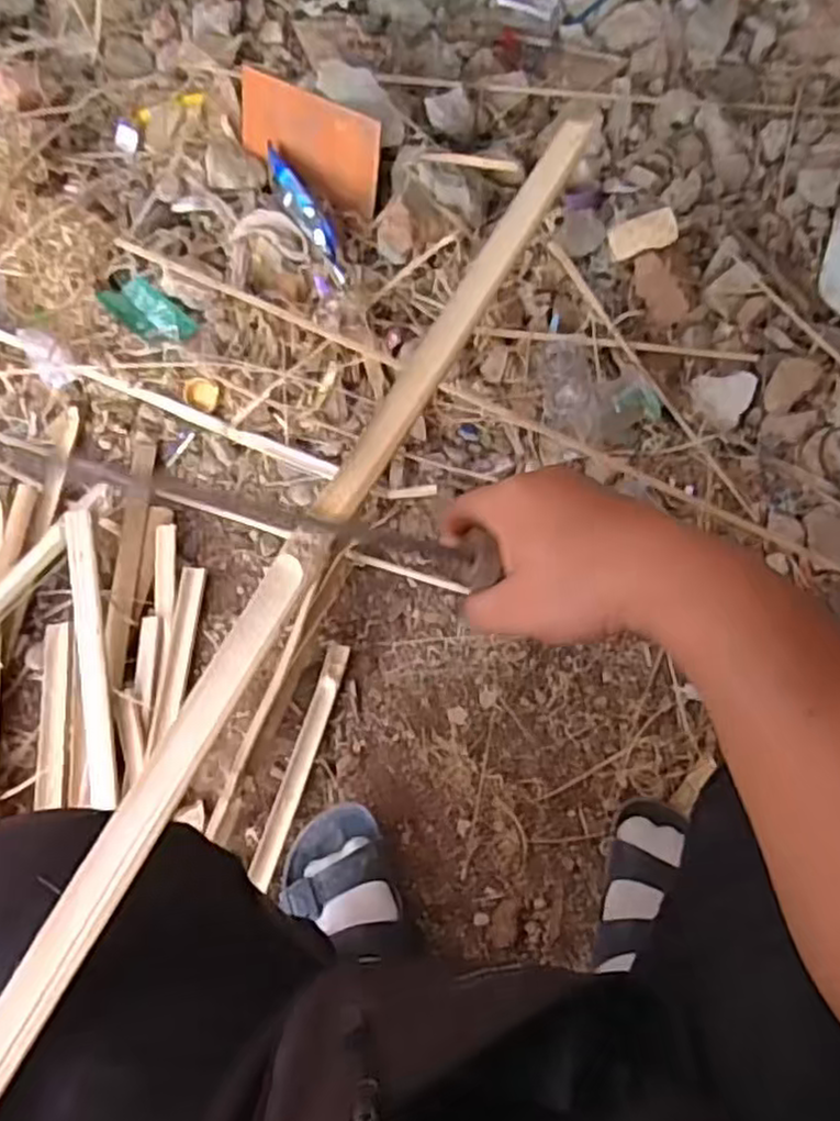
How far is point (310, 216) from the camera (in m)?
0.880
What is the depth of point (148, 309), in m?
0.891
